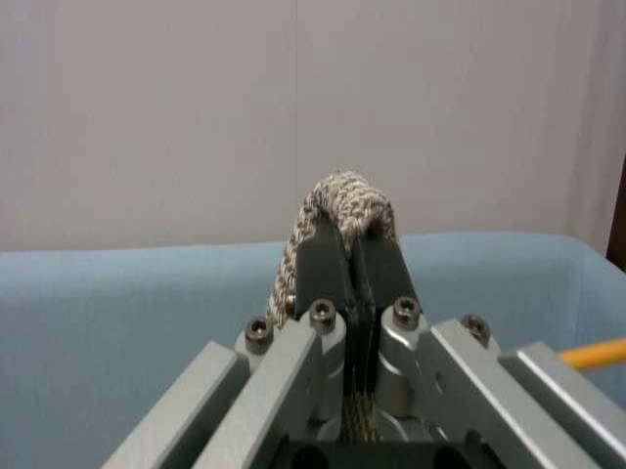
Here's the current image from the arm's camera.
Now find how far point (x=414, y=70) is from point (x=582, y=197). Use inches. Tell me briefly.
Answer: Roughly 20.9 in in a straight line.
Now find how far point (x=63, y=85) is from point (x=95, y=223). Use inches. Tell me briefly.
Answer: Roughly 8.2 in in a straight line.
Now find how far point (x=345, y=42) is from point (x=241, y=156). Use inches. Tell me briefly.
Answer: Roughly 11.4 in in a straight line.
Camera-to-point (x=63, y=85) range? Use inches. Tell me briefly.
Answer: It's roughly 23.9 in from the lens.
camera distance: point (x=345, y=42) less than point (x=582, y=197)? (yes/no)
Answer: Yes
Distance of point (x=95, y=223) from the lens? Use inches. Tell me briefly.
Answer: Point (x=95, y=223) sits about 26.1 in away.
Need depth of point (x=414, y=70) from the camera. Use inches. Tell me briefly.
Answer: 27.5 in, roughly.
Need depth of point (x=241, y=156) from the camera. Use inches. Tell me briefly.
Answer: The camera is 26.8 in from point (x=241, y=156).
